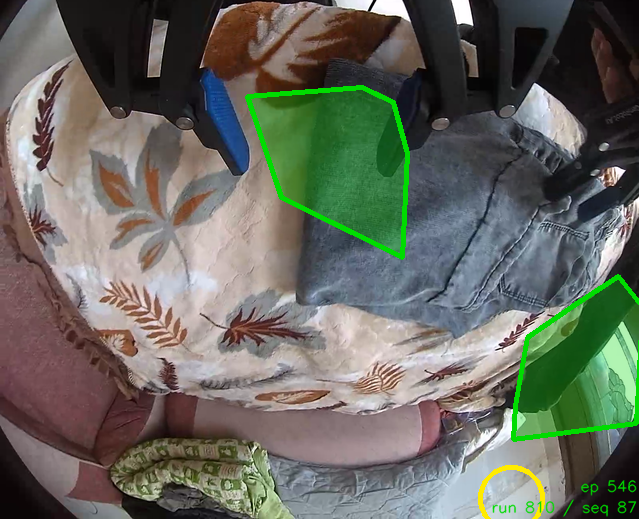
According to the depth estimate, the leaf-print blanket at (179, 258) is 204 mm from the camera.
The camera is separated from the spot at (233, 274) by 215 mm.
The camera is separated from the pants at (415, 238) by 164 mm.
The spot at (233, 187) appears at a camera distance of 164 mm.
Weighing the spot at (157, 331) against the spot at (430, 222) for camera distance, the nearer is the spot at (430, 222).
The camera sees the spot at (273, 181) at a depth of 163 mm.
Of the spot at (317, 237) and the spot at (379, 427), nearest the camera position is the spot at (317, 237).
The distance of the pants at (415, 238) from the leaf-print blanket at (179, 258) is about 202 mm.
